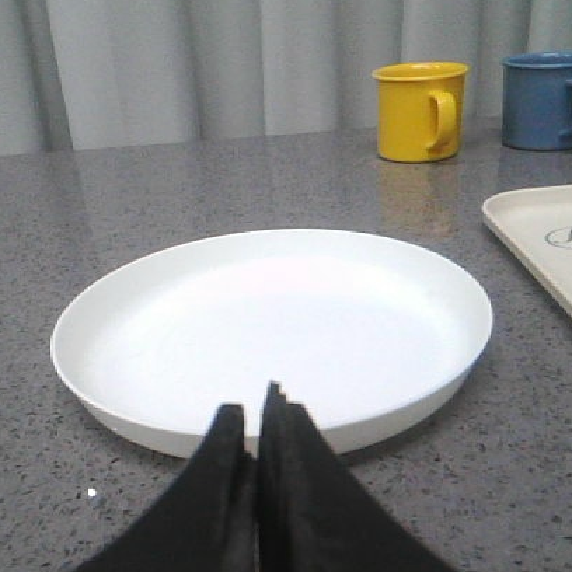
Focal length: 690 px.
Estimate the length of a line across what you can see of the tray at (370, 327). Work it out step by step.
Real size ≈ 16.9 cm
Edges: (52, 349), (488, 333)
Size in pixels = √((488 - 52)² + (349 - 333)²) = 436 px
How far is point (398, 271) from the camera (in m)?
0.339
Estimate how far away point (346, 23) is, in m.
0.674
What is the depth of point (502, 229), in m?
0.375
